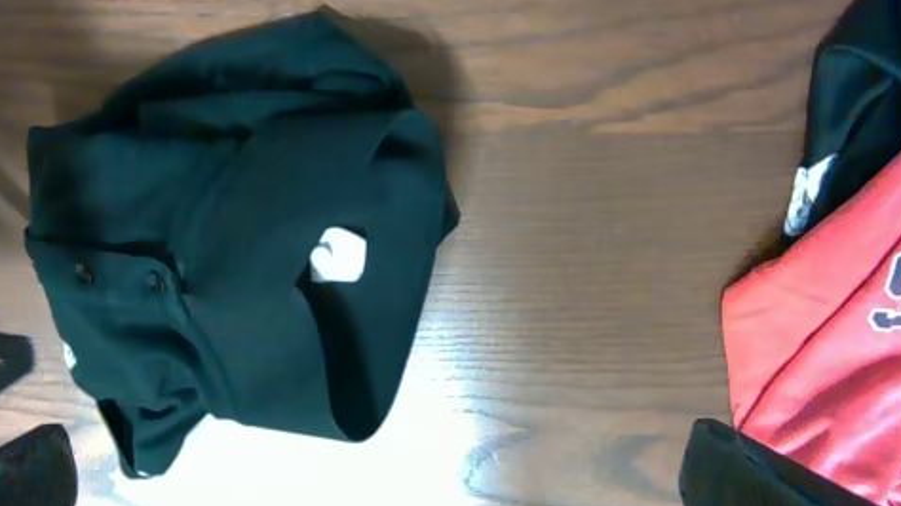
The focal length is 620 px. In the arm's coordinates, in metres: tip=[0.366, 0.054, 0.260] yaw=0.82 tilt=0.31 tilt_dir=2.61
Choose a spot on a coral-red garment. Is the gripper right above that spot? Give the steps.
Coral-red garment: pixel (848, 392)
Spot straight below the gripper: (404, 259)
Offset right in the picture ≈ 0.245 m
Offset up in the picture ≈ -0.076 m
Picture right, in the arm's axes = (cos(yaw), sin(yaw)) = (cos(0.82), sin(0.82)) = (0.682, 0.731)
Picture up, in the arm's axes = (-sin(yaw), cos(yaw)) = (-0.731, 0.682)
Move = offset right × picture right + offset up × picture up = 0.245 × (0.682, 0.731) + (-0.076) × (-0.731, 0.682) = (0.223, 0.127) m
Target = tip + move = (0.366, 0.054) + (0.223, 0.127) = (0.589, 0.181) m
Length of the move = √(0.223² + 0.127²) = 0.257 m
Lined up (within 0.02 m)? 0.257 ≥ 0.02, so no
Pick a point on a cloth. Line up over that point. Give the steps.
Cloth: pixel (261, 145)
Spot straight below the gripper: (404, 259)
Offset right in the picture ≈ -0.069 m
Offset up in the picture ≈ 0.056 m
Picture right, in the arm's axes = (cos(yaw), sin(yaw)) = (cos(0.82), sin(0.82)) = (0.682, 0.731)
Picture up, in the arm's axes = (-sin(yaw), cos(yaw)) = (-0.731, 0.682)
Move = offset right × picture right + offset up × picture up = -0.069 × (0.682, 0.731) + 0.056 × (-0.731, 0.682) = (-0.088, -0.012) m
Target = tip + move = (0.366, 0.054) + (-0.088, -0.012) = (0.278, 0.042) m
Length of the move = √((-0.088)² + (-0.012)²) = 0.089 m
Lined up before the move (within 0.02 m)? 0.089 ≥ 0.02, so no
